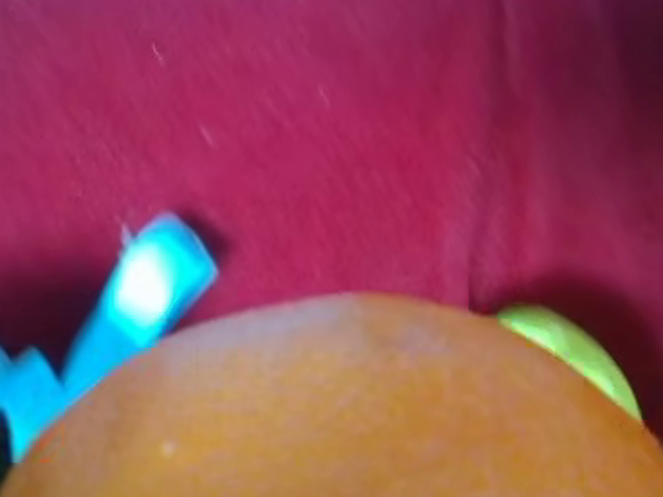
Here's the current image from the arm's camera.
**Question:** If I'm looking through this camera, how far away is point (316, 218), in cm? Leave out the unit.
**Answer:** 30.1

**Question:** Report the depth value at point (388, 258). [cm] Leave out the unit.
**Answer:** 30.5

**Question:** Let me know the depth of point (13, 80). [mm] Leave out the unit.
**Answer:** 286

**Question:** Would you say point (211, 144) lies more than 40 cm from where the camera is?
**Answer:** Nope.

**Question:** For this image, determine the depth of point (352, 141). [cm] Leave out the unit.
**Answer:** 29.5

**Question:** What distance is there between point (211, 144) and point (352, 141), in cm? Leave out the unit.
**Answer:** 3.8

